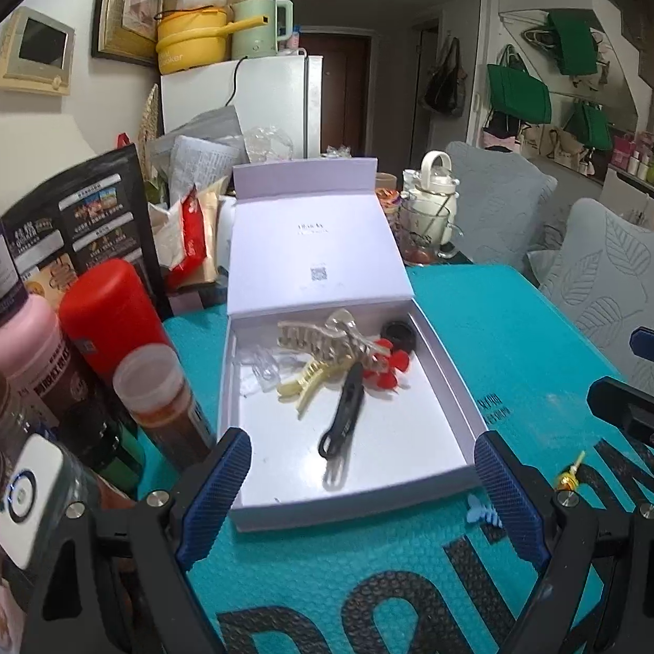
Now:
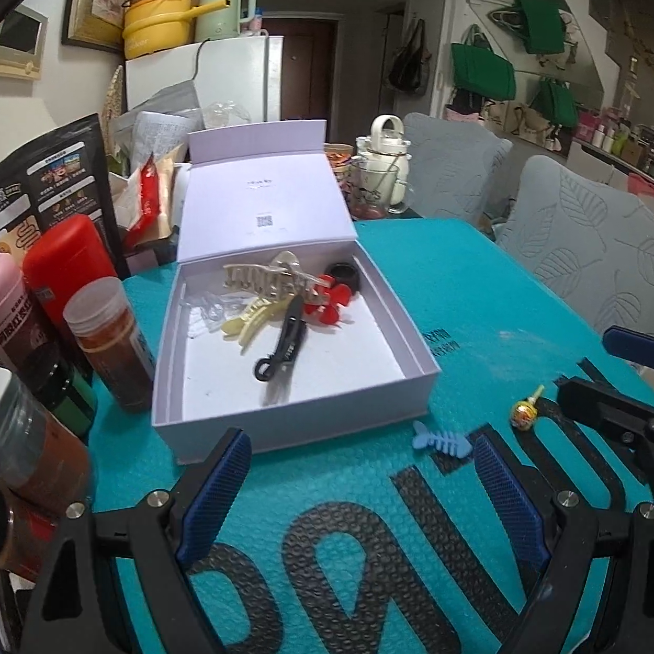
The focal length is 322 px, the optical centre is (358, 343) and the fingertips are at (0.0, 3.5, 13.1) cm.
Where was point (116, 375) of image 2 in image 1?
[171, 444]
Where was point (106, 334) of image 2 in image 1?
[164, 410]
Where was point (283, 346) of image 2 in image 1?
[343, 416]
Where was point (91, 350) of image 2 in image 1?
[147, 424]
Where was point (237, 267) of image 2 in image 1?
[292, 326]
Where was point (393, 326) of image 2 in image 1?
[452, 398]
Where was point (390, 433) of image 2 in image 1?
[445, 507]
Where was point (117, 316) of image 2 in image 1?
[175, 393]
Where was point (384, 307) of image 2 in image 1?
[441, 373]
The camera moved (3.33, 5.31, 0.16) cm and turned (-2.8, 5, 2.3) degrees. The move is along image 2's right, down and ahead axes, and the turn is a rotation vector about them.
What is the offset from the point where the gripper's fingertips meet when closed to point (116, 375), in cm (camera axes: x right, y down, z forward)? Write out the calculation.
Match in image 1: (171, 444)
Lens distortion: too large to triangulate
Depth by eye ≈ 21.2 cm
Right of the camera ≈ -20.3 cm
Down from the camera ≈ 2.7 cm
From the fingertips = (right, down, depth) - fingertips = (-20.3, 2.7, 21.2) - (0.0, 3.5, 13.1) = (-20.3, -0.8, 8.1) cm
Between the fingers? no
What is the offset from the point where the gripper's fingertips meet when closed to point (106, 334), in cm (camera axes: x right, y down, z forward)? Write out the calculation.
Match in image 1: (164, 410)
Lens distortion: too large to triangulate
Depth by eye ≈ 19.0 cm
Right of the camera ≈ -19.2 cm
Down from the camera ≈ -0.7 cm
From the fingertips = (right, down, depth) - fingertips = (-19.2, -0.7, 19.0) - (0.0, 3.5, 13.1) = (-19.2, -4.2, 5.9) cm
Between the fingers? no
